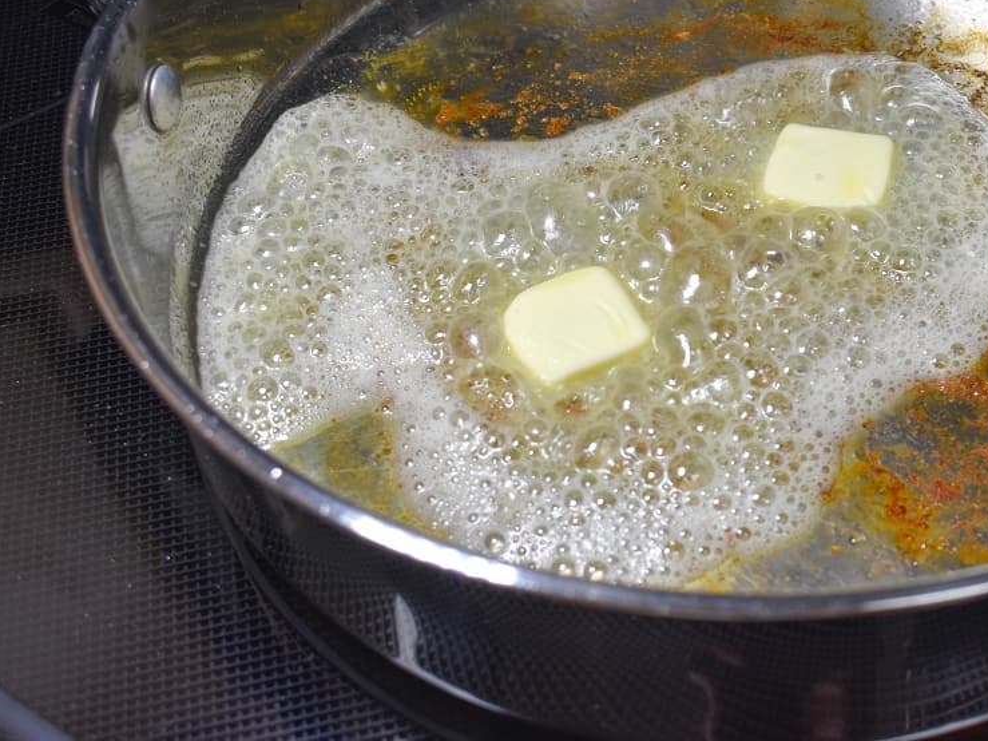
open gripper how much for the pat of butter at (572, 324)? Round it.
3 centimeters

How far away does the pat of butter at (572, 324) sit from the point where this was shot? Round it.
46 centimeters

